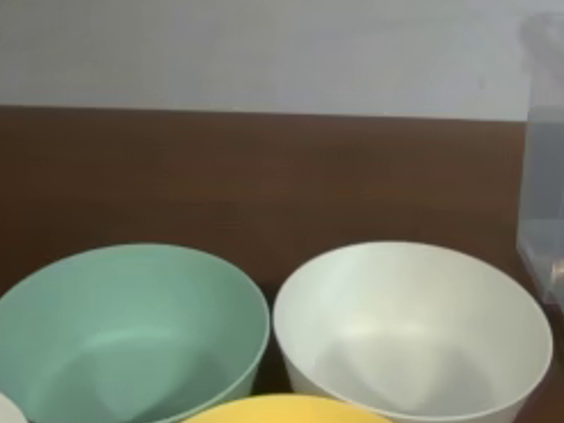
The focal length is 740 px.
- how far away is the point at (21, 129) from the camera in this shot
I need it in inches. Just the number.
= 23.4
- how far away is the point at (113, 366) from the camera in this shot
I need it in inches. Just the number.
= 14.0
- how far away is the point at (218, 28) from the camera in this shot
I need it in inches. Just the number.
= 23.4
- how far away is the point at (266, 44) from the camera in this shot
I need it in inches. Just the number.
= 23.6
